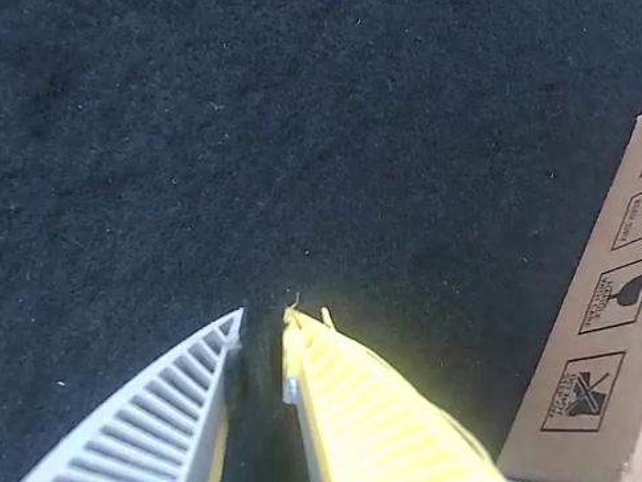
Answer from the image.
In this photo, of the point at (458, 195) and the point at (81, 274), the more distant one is the point at (458, 195).
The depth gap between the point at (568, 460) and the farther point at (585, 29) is 0.096 meters.
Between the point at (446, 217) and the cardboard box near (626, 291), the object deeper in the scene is the point at (446, 217).
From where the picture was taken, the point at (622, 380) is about 0.147 meters away.
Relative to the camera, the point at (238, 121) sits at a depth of 0.188 meters.
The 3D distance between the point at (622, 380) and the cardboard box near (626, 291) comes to 0.032 meters.
